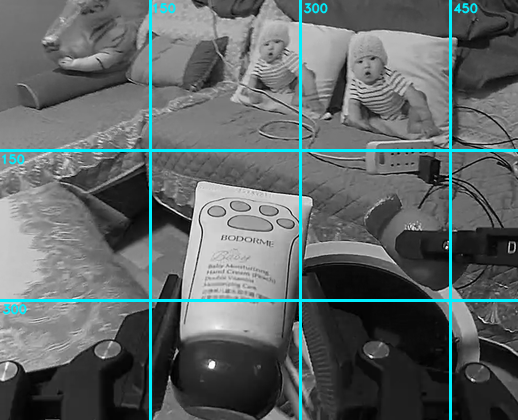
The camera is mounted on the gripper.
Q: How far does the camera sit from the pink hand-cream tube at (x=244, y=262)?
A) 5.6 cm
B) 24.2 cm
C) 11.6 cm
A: C)
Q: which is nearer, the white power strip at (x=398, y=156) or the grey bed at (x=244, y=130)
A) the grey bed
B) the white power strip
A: B)
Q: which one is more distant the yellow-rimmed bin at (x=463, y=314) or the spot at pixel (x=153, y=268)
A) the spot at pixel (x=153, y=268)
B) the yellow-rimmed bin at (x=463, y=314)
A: A)
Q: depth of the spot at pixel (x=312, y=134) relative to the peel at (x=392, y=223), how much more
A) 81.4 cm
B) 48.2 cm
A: A)
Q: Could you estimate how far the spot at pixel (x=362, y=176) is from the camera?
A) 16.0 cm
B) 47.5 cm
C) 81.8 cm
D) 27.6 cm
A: C)
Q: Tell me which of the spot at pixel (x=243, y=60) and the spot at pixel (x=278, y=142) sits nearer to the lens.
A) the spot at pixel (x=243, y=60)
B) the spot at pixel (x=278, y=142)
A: B)
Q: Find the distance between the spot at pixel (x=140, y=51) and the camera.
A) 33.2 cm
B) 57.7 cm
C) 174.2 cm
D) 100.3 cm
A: C)
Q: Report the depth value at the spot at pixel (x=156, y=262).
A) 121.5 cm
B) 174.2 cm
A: A)
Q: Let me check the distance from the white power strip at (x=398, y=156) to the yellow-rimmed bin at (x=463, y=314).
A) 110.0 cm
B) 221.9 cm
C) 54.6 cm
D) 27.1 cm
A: C)
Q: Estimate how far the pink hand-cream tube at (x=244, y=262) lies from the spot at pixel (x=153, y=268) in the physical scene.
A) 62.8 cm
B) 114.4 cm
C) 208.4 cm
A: B)
